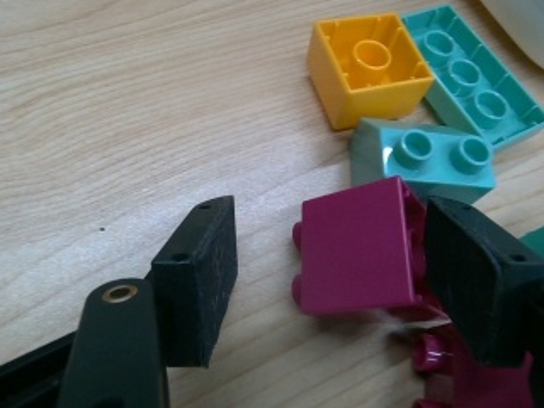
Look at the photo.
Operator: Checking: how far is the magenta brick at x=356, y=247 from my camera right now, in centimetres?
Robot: 9.1
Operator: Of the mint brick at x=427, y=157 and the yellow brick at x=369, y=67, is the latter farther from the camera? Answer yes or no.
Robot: yes
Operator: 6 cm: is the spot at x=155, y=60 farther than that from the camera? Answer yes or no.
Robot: yes
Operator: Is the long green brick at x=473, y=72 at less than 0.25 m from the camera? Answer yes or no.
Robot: yes
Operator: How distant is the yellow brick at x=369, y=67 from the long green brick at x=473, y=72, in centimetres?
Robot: 5.0
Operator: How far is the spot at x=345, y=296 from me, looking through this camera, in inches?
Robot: 3.5
